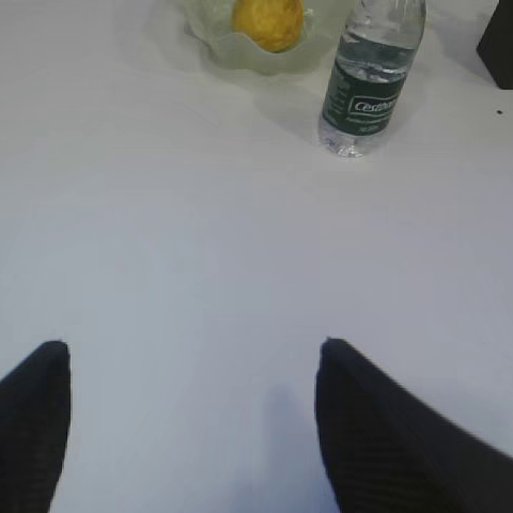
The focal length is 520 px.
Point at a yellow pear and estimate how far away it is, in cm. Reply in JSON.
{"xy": [273, 21], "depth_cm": 48.0}
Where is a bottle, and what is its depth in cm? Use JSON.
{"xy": [384, 29], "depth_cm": 35.7}
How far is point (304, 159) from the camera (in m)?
0.43
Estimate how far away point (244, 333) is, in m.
0.34
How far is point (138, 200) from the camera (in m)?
0.40
